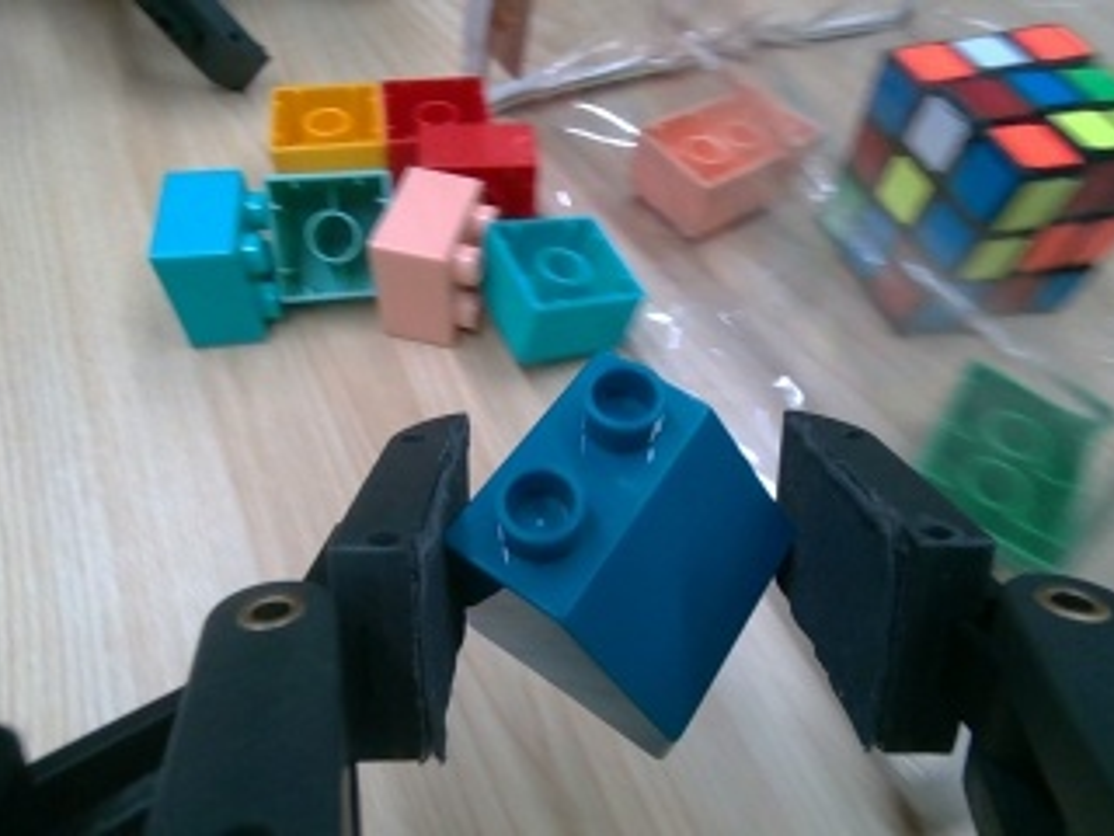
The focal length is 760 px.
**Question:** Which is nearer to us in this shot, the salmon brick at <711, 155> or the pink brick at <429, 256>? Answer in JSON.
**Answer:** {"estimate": "pink brick"}

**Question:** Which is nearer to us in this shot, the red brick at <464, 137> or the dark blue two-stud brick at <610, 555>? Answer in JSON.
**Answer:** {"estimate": "dark blue two-stud brick"}

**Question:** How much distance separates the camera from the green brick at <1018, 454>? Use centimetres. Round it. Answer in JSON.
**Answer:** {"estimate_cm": 16}

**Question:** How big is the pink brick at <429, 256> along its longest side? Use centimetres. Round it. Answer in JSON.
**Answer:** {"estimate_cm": 4}

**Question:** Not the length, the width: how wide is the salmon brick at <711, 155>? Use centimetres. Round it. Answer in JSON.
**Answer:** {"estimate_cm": 4}

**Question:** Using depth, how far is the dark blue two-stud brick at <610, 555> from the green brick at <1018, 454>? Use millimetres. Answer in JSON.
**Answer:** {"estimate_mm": 130}

